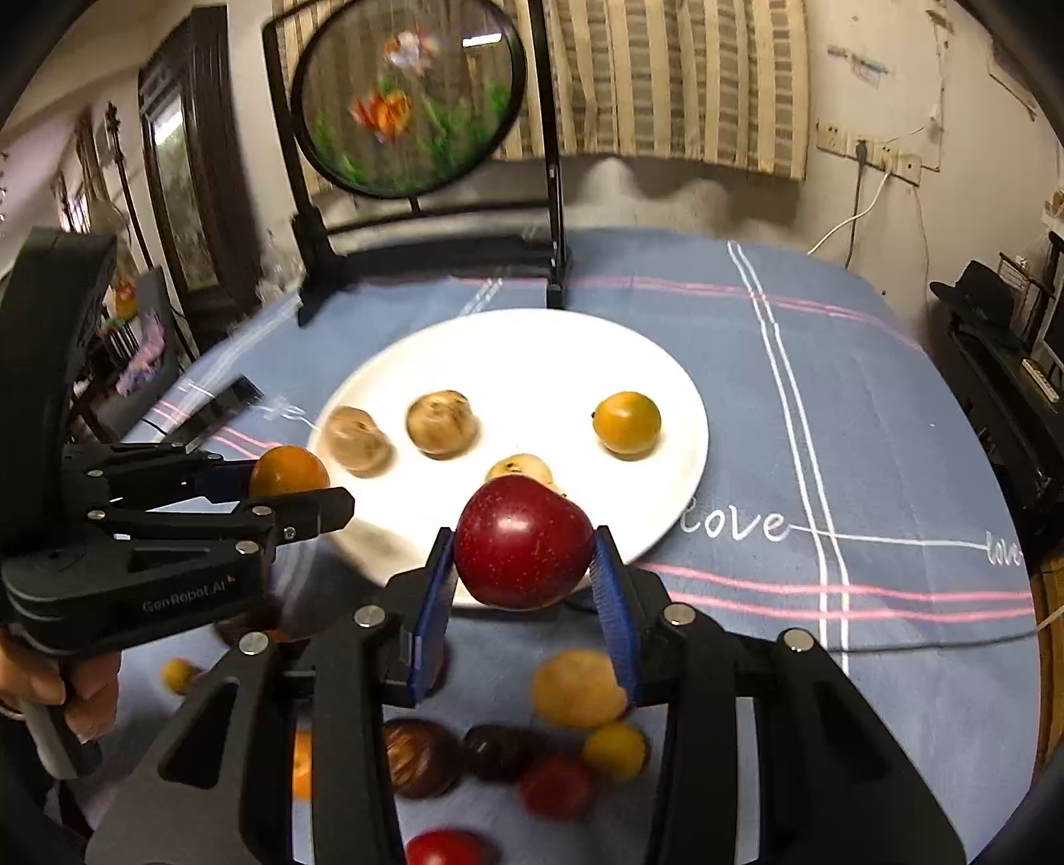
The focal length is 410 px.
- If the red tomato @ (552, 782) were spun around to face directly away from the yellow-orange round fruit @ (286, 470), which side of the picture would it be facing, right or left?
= right
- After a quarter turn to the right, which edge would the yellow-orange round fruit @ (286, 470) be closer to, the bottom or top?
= top
